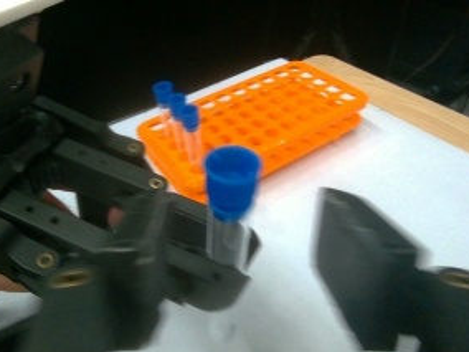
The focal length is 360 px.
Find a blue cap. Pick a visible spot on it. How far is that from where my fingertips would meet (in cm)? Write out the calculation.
Where the fingertips would meet: pixel (235, 225), depth ≈ 11.2 cm
Blue cap: pixel (233, 162), depth ≈ 10.2 cm
Ahead = object depth − fingertip depth = 10.2 − 11.2 = -1.0 cm
Right of the fingertips ≈ -0.1 cm
Down from the fingertips ≈ -1.9 cm
Total distance = √(ahead² + right² + down²) = √((-1.0)² + (-0.1)² + (-1.9)²) = 2.1 cm
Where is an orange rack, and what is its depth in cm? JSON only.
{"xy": [284, 111], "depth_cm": 40.3}
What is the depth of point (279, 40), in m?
1.425
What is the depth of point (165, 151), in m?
0.362
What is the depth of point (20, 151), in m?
0.135
